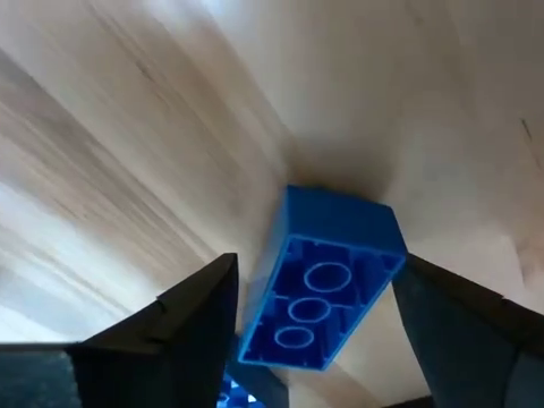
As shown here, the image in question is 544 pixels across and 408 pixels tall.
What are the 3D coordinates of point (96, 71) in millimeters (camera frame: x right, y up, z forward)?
(-40, 30, 85)

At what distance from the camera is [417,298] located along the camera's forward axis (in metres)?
0.089

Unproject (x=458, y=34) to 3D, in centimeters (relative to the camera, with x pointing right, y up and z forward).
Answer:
(4.1, 3.8, 8.0)

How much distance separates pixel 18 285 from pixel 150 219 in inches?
2.50

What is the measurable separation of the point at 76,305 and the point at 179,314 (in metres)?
0.098

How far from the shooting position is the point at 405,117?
0.093m

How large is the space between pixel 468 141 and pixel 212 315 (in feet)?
0.264

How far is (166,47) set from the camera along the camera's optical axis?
0.266ft

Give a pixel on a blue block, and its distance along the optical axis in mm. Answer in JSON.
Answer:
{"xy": [323, 285], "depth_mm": 108}

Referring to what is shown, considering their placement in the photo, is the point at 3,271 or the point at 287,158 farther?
the point at 3,271

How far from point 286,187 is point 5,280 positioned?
10.8 cm

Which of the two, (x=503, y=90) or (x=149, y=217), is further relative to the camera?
(x=149, y=217)

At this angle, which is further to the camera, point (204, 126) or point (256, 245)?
point (256, 245)

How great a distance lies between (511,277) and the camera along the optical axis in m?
0.138

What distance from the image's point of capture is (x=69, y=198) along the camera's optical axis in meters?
0.109

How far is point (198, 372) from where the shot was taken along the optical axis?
0.072 meters

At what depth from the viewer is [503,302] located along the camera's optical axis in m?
0.071

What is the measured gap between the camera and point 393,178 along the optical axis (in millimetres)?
106
